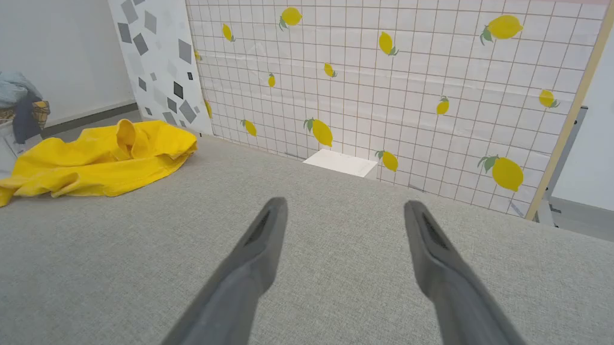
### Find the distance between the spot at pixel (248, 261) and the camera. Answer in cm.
8.1 cm

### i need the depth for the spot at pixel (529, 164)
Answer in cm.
69.9 cm

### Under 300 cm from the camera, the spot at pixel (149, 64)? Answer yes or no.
yes

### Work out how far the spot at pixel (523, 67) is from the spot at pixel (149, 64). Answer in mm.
1424 mm

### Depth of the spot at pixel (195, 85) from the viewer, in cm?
126.7 cm

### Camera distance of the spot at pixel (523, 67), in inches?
24.8 in

